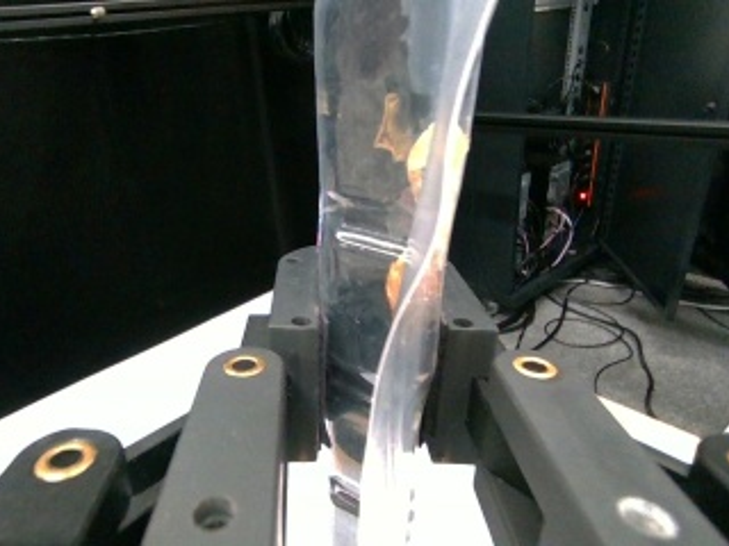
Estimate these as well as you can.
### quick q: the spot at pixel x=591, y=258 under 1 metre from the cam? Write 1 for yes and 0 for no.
0

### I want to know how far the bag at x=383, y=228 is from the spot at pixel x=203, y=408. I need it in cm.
3.6 centimetres

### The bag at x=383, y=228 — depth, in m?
0.074 metres

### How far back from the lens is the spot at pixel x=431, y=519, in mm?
326 millimetres

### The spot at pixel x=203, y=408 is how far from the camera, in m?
0.064 metres

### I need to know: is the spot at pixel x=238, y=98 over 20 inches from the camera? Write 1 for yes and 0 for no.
1

